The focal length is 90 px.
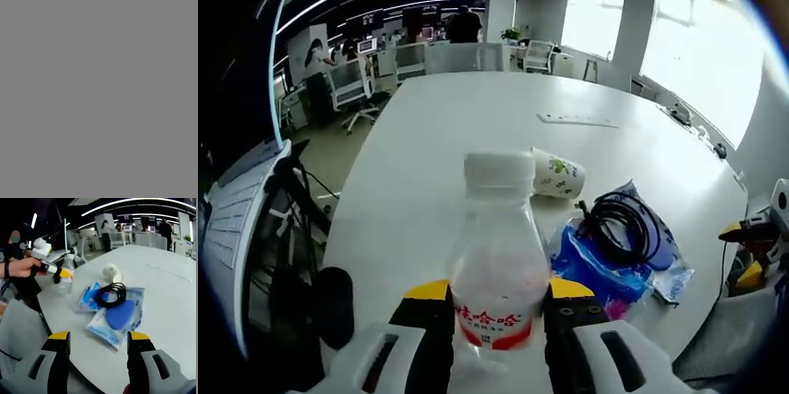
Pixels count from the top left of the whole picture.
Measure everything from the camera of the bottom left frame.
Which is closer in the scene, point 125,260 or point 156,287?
point 156,287

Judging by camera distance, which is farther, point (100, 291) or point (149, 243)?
point (149, 243)

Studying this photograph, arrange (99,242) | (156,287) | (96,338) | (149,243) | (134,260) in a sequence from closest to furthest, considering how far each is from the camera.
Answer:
(96,338) < (156,287) < (134,260) < (149,243) < (99,242)

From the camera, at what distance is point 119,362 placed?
0.490 ft

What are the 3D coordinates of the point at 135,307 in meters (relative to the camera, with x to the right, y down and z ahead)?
(0.114, 0.035, 0.249)

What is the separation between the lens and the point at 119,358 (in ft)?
0.517

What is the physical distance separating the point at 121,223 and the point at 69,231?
9.741 ft

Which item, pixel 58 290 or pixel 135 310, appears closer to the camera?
pixel 135 310

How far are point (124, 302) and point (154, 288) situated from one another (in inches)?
5.92

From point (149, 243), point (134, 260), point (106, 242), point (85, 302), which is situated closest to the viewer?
point (85, 302)

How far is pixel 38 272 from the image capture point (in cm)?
27.3

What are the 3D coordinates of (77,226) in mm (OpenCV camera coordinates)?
(-1152, -3922, 3633)

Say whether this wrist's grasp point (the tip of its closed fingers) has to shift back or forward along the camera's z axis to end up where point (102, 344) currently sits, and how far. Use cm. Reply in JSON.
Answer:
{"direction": "forward", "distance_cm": 6.6}

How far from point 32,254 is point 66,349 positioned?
0.318m

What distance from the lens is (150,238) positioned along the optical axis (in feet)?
2.471

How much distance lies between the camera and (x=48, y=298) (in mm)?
397

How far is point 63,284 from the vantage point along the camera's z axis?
1.120 feet

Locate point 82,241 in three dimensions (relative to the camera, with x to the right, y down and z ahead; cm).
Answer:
(-26.9, -97.5, 129.6)

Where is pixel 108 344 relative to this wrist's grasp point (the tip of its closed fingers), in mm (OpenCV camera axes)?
(18, 70, 61)

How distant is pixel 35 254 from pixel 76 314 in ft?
0.858

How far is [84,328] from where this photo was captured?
9.47 inches

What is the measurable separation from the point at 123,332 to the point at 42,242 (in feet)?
1.231

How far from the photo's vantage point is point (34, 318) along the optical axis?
0.260m

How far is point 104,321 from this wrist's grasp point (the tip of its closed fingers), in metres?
0.112

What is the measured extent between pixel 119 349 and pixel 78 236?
5.332 m

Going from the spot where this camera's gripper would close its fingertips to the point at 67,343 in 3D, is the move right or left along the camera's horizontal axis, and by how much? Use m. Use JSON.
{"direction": "left", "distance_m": 0.042}

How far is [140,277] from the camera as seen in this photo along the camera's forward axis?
0.363 meters
